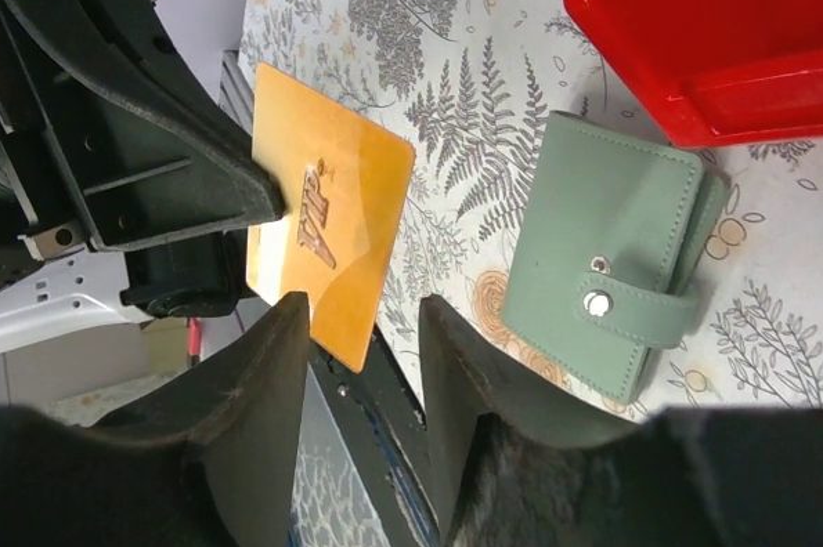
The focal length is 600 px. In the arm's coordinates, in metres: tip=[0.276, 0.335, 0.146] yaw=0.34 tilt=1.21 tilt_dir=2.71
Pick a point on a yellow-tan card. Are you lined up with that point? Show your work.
Yellow-tan card: pixel (338, 162)
Where the gripper would land, going straight down: (695, 250)
Gap right in the image ≈ -0.011 m
Gap up in the image ≈ 0.035 m
Image right, in the arm's axes = (cos(yaw), sin(yaw)) = (cos(0.34), sin(0.34)) = (0.943, 0.333)
Image up, in the arm's axes = (-sin(yaw), cos(yaw)) = (-0.333, 0.943)
Move = gap right * image right + gap up * image up = -0.011 * (0.943, 0.333) + 0.035 * (-0.333, 0.943) = (-0.022, 0.029) m
New position = tip + move = (0.276, 0.335) + (-0.022, 0.029) = (0.254, 0.364) m
Length of the move = sqrt((-0.022)^2 + 0.029^2) = 0.036 m
Lined up (within 0.02 m)? 0.036 >= 0.02, so no
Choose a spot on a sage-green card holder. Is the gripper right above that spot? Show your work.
Sage-green card holder: pixel (627, 196)
Where the gripper would land, going straight down: (695, 250)
Gap right in the image ≈ -0.023 m
Gap up in the image ≈ 0.018 m
Image right, in the arm's axes = (cos(yaw), sin(yaw)) = (cos(0.34), sin(0.34)) = (0.943, 0.333)
Image up, in the arm's axes = (-sin(yaw), cos(yaw)) = (-0.333, 0.943)
Move = gap right * image right + gap up * image up = -0.023 * (0.943, 0.333) + 0.018 * (-0.333, 0.943) = (-0.028, 0.009) m
New position = tip + move = (0.276, 0.335) + (-0.028, 0.009) = (0.248, 0.344) m
Length of the move = sqrt((-0.028)^2 + 0.009^2) = 0.029 m
Lined up (within 0.02 m)? 0.029 >= 0.02, so no
